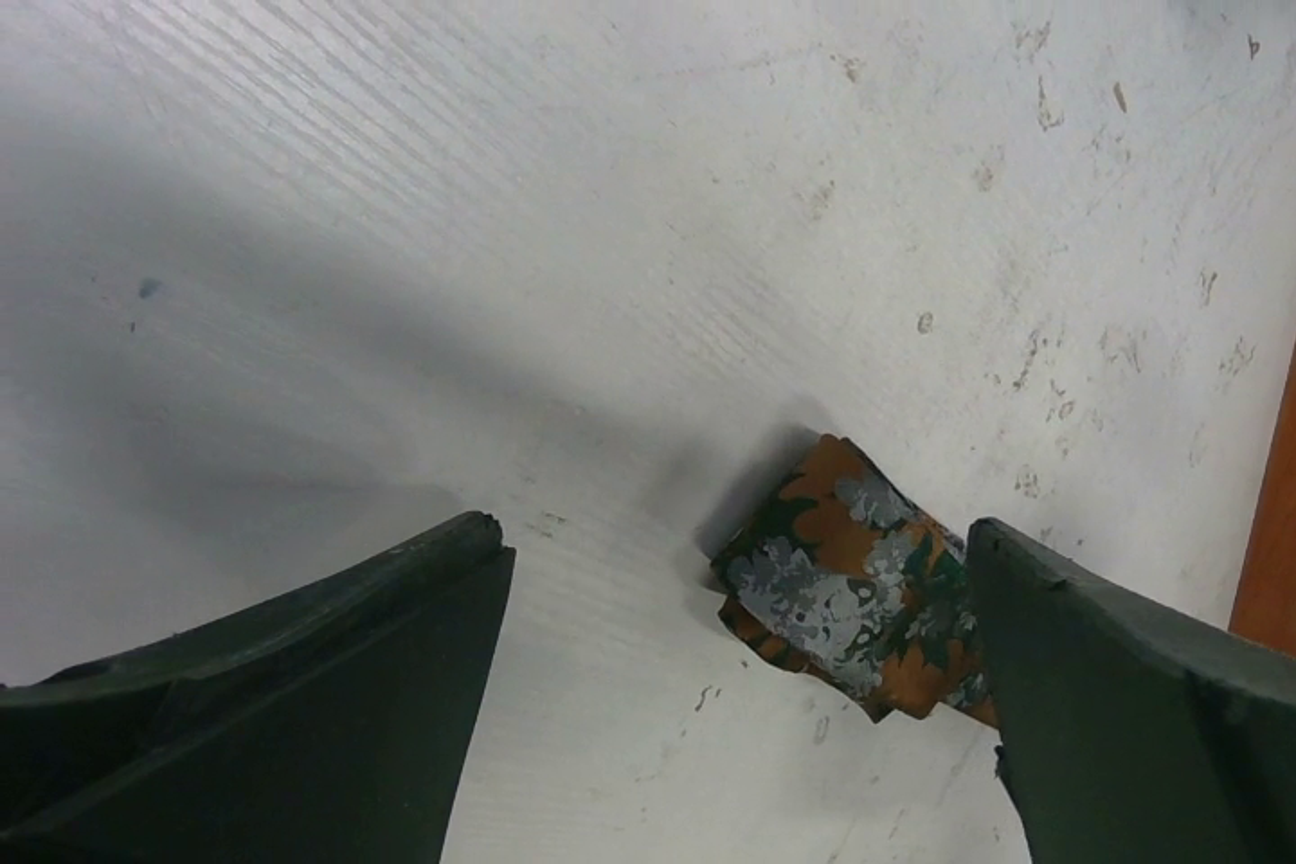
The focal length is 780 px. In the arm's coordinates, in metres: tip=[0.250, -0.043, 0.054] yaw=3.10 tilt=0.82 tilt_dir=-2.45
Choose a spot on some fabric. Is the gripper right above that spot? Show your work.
Fabric: pixel (839, 571)
Going straight down, the gripper lands at: (612, 453)
Error right in the picture ≈ 0.041 m
Error up in the picture ≈ -0.029 m
Picture right, in the arm's axes = (cos(yaw), sin(yaw)) = (cos(3.10), sin(3.10)) = (-0.999, 0.042)
Picture up, in the arm's axes = (-sin(yaw), cos(yaw)) = (-0.042, -0.999)
Move = error right × picture right + error up × picture up = 0.041 × (-0.999, 0.042) + (-0.029) × (-0.042, -0.999) = (-0.040, 0.031) m
New position = tip + move = (0.250, -0.043) + (-0.040, 0.031) = (0.210, -0.012) m
Length of the move = √((-0.040)² + 0.031²) = 0.051 m
Lined up (within 0.02 m)? 0.051 ≥ 0.02, so no
